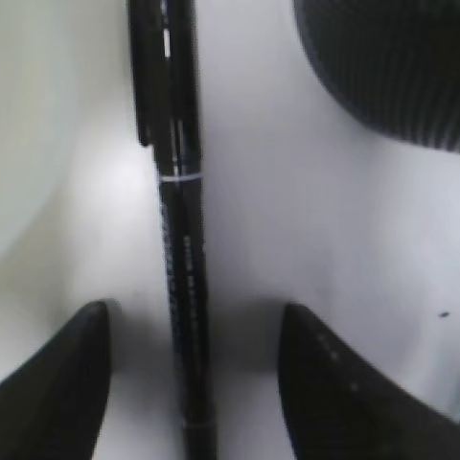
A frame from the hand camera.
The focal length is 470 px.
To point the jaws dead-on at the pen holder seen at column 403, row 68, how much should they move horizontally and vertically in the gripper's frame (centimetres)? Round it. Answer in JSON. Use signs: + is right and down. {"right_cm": 3, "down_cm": -7}
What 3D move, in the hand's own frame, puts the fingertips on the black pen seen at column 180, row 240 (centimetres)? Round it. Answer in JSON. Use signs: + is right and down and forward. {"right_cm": 0, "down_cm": -3, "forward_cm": 0}
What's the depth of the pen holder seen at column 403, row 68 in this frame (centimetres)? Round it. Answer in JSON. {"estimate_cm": 8}
